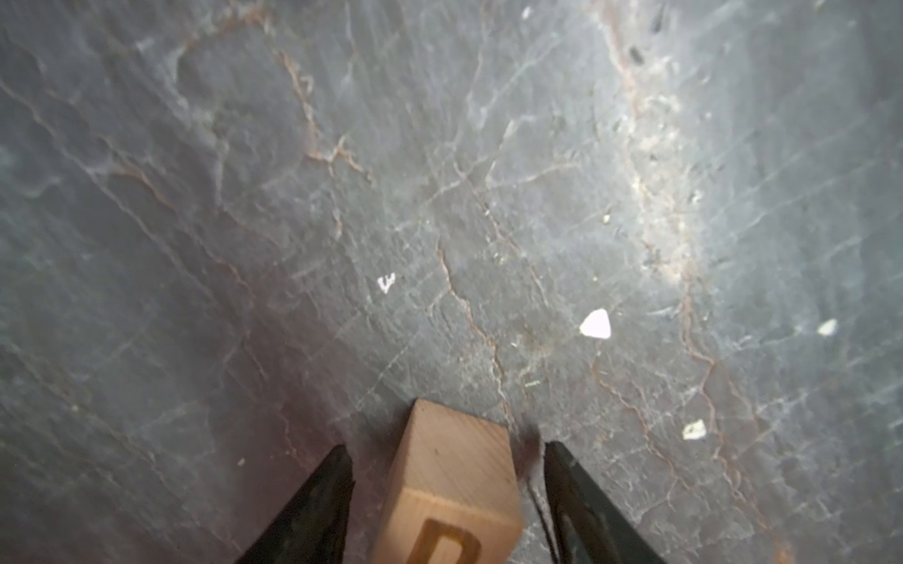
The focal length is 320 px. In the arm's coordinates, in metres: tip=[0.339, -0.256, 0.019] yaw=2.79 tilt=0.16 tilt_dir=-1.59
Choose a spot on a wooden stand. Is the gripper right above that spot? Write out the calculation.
Wooden stand: at (453, 520)
Where the gripper would land: (448, 459)
Gap right in the image ≈ 0.003 m
Gap up in the image ≈ 0.007 m (as if seen from straight overhead; perspective puts the point's pixel below the landing spot)
Image right, in the arm's axes = (cos(yaw), sin(yaw)) = (cos(2.79), sin(2.79)) = (-0.939, 0.344)
Image up, in the arm's axes = (-sin(yaw), cos(yaw)) = (-0.344, -0.939)
Move = gap right · image right + gap up · image up = 0.003 · (-0.939, 0.344) + 0.007 · (-0.344, -0.939) = (-0.005, -0.006) m
Goal = tip + move = (0.339, -0.256) + (-0.005, -0.006) = (0.334, -0.262) m
Distance to move = √((-0.005)² + (-0.006)²) = 0.008 m
Lined up (within 0.02 m)? 0.008 < 0.02, so yes
